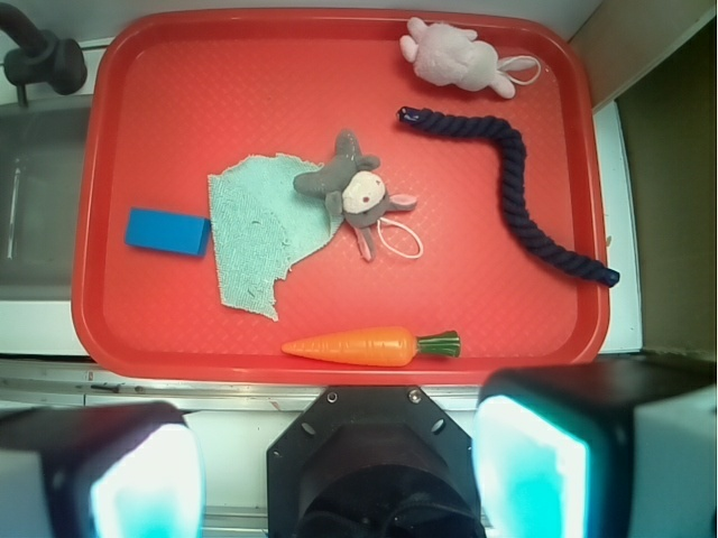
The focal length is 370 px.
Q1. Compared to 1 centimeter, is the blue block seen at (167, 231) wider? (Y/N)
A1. Y.

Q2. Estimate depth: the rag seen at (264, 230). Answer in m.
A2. Maybe 0.278 meters.

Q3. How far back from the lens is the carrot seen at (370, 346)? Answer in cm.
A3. Roughly 25.5 centimeters from the viewpoint.

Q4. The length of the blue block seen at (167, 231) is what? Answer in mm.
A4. Estimated 64 millimeters.

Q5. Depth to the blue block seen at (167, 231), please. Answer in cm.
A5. Its depth is about 27.3 centimeters.

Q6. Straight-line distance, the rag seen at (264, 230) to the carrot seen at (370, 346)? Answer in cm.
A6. Roughly 11.6 centimeters in a straight line.

